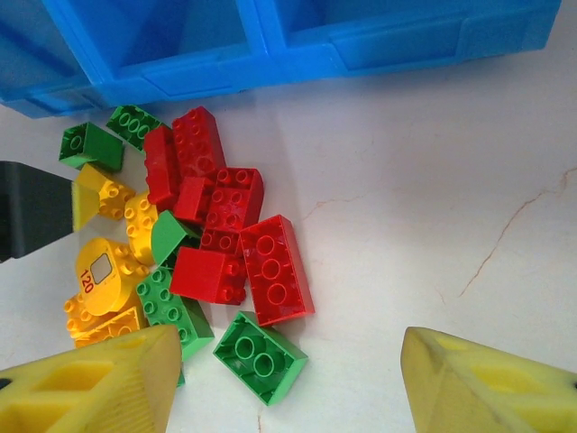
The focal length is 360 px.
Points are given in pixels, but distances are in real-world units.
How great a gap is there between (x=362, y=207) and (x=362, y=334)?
0.079m

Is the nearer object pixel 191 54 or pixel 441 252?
pixel 441 252

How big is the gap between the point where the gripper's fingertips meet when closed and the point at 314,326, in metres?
0.134

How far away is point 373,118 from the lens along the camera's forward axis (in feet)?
0.804

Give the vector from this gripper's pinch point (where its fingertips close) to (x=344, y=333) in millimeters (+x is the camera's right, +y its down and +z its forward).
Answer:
(34, 37, 120)

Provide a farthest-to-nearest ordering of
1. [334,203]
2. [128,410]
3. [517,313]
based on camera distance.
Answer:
[334,203] → [517,313] → [128,410]

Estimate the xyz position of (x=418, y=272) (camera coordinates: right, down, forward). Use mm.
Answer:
(77, 33, 207)

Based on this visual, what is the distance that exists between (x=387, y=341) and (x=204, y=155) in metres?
0.184

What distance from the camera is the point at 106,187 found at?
292 millimetres

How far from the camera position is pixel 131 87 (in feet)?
0.945

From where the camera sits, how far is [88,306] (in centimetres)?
26.1

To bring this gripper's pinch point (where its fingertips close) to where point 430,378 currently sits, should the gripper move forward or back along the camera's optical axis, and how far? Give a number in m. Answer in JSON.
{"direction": "back", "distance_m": 0.017}

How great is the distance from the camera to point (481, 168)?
0.684ft

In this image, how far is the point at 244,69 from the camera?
0.246 m

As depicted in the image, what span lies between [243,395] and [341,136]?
18.6 centimetres

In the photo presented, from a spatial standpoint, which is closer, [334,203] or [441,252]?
[441,252]

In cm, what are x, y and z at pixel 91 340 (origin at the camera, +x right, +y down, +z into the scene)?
(-15.0, 9.5, 27.0)

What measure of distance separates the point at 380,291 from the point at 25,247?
0.222m

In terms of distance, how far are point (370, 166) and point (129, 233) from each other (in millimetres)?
192

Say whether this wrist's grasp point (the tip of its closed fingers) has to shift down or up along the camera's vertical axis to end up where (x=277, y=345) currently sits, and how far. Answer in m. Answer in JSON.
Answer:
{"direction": "down", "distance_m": 0.041}

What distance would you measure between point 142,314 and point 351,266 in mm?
155

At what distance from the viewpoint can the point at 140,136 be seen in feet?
1.010

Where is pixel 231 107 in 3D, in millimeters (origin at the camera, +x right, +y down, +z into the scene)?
(-47, -92, 300)

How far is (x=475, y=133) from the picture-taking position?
8.48 inches

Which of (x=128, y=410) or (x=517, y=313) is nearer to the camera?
(x=128, y=410)

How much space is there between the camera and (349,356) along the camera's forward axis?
0.686ft

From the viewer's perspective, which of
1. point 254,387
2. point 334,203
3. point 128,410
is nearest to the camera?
point 128,410
